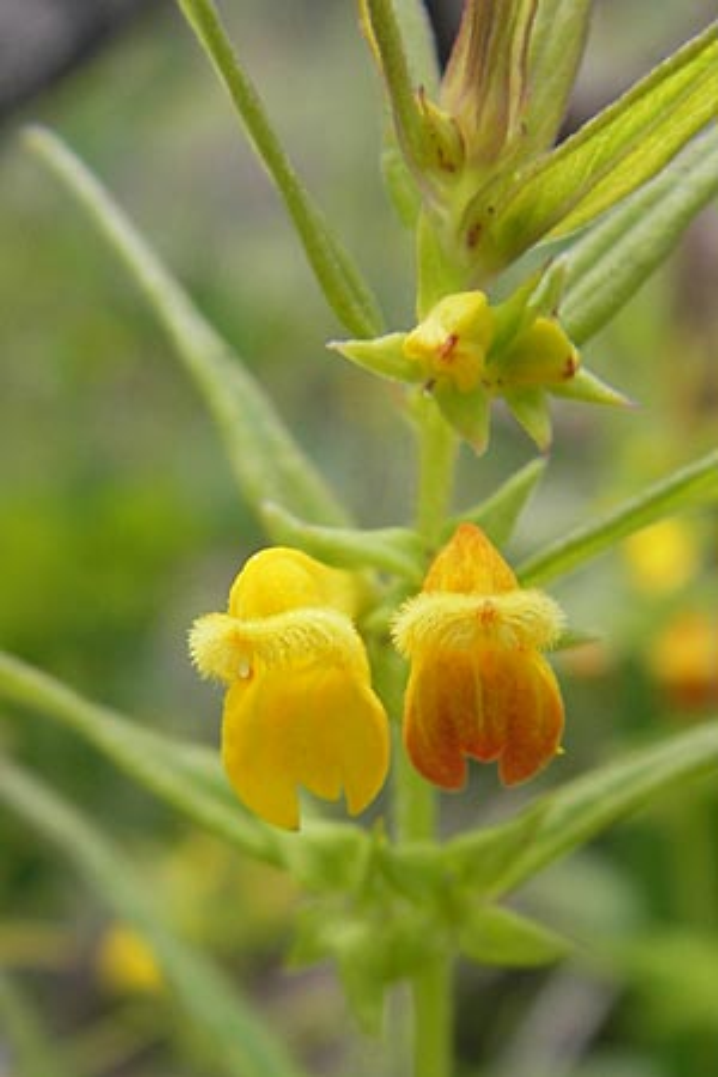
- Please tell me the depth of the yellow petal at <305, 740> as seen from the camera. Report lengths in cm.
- about 10.8 centimetres
